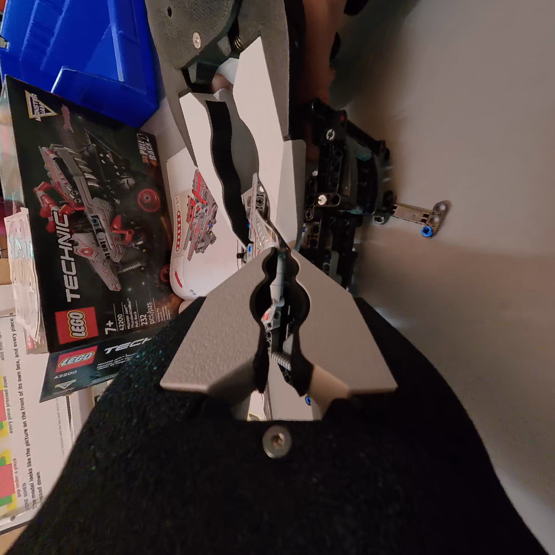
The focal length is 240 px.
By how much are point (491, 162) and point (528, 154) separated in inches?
0.62

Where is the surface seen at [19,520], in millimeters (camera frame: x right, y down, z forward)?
(-303, 285, 285)

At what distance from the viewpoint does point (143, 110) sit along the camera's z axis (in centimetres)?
32.5

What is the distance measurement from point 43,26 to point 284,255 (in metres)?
0.575

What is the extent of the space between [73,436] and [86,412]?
0.027m

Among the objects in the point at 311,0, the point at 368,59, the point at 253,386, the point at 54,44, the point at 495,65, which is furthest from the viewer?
the point at 54,44

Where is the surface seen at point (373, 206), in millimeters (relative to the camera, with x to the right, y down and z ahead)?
(65, -48, 160)

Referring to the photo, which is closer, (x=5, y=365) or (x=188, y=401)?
(x=188, y=401)

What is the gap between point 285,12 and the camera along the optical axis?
0.300ft

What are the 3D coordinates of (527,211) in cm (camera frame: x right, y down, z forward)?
(14.0, -3.7, 13.3)

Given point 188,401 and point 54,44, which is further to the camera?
point 54,44

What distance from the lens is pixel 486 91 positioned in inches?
5.47

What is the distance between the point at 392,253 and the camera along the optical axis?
17.5 centimetres

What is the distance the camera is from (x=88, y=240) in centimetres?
25.2

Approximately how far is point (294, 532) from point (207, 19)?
0.580 feet

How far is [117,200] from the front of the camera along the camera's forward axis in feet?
0.926

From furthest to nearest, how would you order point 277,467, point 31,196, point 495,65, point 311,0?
point 31,196 > point 495,65 > point 311,0 > point 277,467

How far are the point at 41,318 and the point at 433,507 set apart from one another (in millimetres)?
296

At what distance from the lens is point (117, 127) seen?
299 millimetres

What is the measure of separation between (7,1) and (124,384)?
62.1 centimetres

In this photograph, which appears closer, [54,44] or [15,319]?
[15,319]

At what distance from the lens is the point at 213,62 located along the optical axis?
13.0 centimetres

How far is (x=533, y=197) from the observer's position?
131mm
